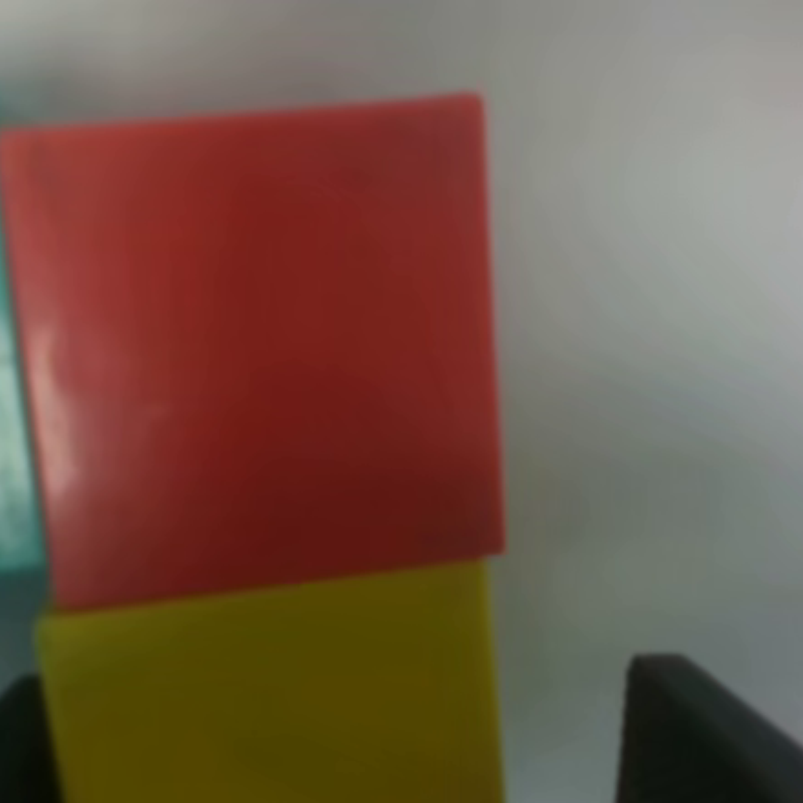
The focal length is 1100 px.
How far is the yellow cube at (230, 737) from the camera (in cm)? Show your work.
True size ≈ 4.0 cm
Opposite edges: (55, 751), (497, 718)
Size in pixels = √((497 − 55)² + (751 − 718)²) = 443 px
Depth = focal length × true size ÷ size in pixels = 1100 × 4.0 ÷ 443 = 9.9 cm
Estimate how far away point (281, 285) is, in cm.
9.5
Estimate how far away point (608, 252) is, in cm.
13.4
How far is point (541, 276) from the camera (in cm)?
13.3
